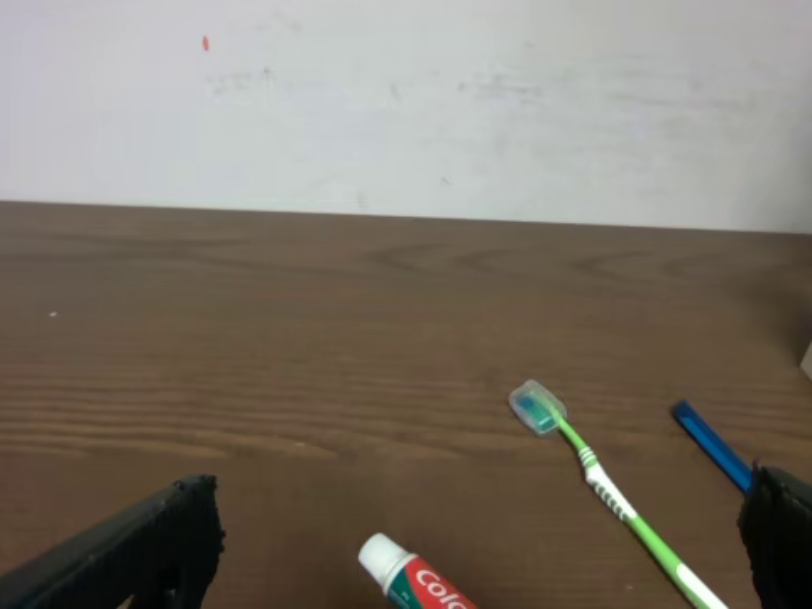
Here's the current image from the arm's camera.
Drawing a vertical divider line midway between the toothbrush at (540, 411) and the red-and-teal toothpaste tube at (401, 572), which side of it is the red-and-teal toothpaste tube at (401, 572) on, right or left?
left

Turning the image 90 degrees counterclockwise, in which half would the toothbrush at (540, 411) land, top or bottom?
top

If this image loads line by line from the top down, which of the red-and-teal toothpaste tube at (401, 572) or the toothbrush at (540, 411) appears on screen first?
the toothbrush

